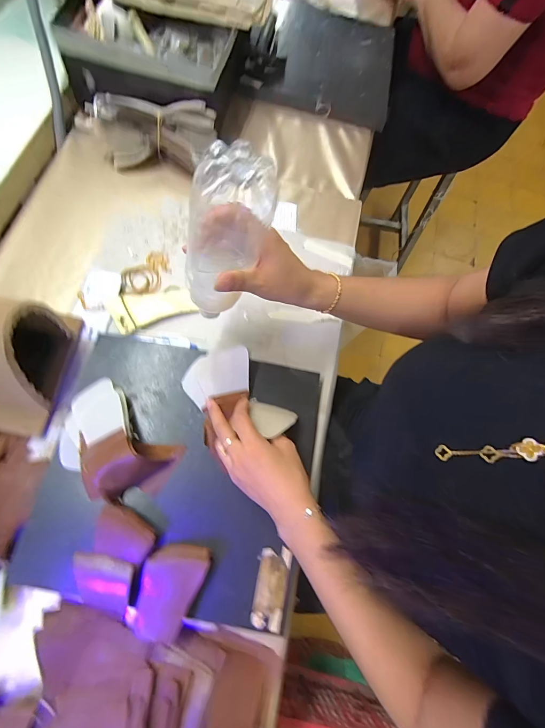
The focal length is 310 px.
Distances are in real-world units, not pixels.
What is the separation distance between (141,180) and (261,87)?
1.013ft

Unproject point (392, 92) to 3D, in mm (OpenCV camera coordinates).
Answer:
(267, -606, 766)

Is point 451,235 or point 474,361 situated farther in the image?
point 451,235

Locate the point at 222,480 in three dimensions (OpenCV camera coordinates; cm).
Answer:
(-6.3, 14.4, 36.9)

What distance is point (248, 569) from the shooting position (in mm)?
336

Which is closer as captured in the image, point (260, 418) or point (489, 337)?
point (489, 337)

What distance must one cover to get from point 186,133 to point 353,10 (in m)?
0.571

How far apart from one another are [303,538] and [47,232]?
56.2 centimetres

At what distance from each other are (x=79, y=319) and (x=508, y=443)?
492 millimetres

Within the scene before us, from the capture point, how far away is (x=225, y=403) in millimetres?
384

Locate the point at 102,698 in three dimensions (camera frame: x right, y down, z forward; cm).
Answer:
(-16.4, 32.2, 27.1)

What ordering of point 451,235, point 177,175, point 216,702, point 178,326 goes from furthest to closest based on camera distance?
1. point 451,235
2. point 177,175
3. point 178,326
4. point 216,702

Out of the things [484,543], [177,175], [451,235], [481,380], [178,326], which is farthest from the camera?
[451,235]

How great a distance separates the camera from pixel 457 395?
225mm

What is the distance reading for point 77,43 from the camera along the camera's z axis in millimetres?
470

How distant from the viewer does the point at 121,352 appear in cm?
40.7

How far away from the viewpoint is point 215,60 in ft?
1.905

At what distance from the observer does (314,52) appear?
679 mm

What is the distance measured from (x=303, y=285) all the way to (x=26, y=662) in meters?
0.501

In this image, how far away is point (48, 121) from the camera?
0.509 meters

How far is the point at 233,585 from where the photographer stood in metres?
0.330

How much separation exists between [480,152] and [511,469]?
1.042m

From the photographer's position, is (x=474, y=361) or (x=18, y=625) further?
(x=18, y=625)
